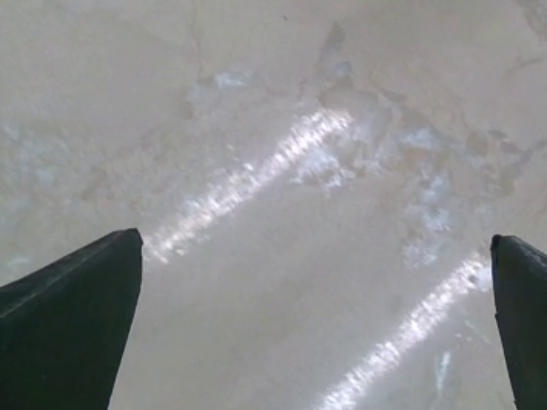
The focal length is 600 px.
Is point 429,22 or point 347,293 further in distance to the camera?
point 429,22

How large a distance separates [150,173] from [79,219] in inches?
1.81

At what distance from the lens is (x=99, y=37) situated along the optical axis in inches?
14.65

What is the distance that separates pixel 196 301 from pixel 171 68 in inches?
5.59

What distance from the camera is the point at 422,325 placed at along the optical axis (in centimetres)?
37.6

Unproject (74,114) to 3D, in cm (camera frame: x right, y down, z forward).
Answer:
(-11.5, -5.3, 36.2)

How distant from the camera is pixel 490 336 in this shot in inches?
15.08

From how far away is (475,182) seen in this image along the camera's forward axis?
1.315ft

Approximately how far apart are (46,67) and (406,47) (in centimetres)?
23.2

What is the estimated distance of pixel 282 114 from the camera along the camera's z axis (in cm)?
38.5

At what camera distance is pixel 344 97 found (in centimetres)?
39.5

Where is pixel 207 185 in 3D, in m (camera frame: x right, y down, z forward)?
(-0.039, -0.012, 0.368)

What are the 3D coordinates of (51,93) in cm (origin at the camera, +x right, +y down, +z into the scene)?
(-12.8, -6.6, 36.2)

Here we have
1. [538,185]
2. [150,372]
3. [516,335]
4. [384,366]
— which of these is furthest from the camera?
[538,185]

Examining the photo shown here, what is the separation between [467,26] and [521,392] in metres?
0.358

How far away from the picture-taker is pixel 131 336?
0.346 m

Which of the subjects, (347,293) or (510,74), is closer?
(347,293)

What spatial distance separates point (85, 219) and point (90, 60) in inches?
3.77

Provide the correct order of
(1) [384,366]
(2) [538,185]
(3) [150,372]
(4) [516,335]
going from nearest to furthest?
(4) [516,335] → (3) [150,372] → (1) [384,366] → (2) [538,185]

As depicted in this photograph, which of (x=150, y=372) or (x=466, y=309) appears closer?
(x=150, y=372)

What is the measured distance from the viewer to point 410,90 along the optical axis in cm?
40.5

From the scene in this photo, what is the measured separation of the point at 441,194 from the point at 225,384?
0.180 meters

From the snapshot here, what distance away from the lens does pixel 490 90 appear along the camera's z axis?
41.7 cm
